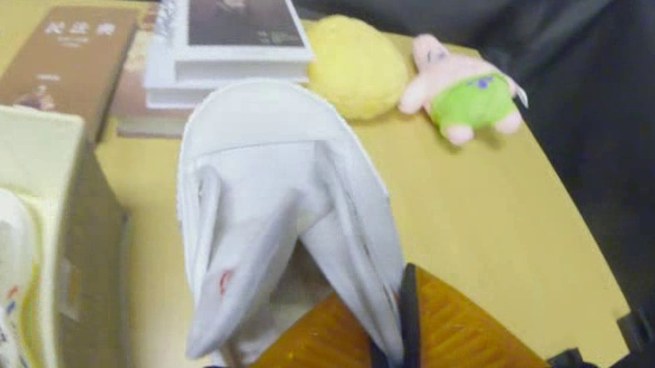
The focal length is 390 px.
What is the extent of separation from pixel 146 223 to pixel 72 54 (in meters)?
0.30

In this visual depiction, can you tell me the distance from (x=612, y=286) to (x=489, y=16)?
2.458 feet

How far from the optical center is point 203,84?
0.42m

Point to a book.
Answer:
[65,57]

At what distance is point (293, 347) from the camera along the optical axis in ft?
0.33

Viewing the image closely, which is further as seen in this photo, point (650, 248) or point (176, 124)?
point (650, 248)

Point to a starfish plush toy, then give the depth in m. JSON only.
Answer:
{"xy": [464, 95], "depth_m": 0.536}

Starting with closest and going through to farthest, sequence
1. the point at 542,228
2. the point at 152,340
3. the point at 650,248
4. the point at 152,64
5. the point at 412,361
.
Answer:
1. the point at 412,361
2. the point at 152,340
3. the point at 152,64
4. the point at 542,228
5. the point at 650,248

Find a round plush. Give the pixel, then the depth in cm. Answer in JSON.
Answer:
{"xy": [357, 65], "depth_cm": 49.3}

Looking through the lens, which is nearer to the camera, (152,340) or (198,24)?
(152,340)

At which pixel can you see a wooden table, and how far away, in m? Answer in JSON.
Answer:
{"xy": [489, 219], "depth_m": 0.506}

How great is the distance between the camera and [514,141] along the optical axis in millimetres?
621

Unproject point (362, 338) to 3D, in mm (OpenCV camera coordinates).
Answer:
(8, 51, 103)

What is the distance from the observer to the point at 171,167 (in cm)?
44.8

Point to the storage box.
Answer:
[78,242]

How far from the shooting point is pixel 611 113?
80.9 cm

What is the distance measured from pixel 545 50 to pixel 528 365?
1054 mm

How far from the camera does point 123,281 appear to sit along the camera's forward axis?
350 millimetres

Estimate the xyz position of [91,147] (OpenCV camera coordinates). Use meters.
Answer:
(-0.188, -0.023, 0.266)

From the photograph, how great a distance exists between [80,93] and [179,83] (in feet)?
0.48

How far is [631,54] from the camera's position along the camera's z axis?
2.360 ft

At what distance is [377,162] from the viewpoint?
0.53 metres
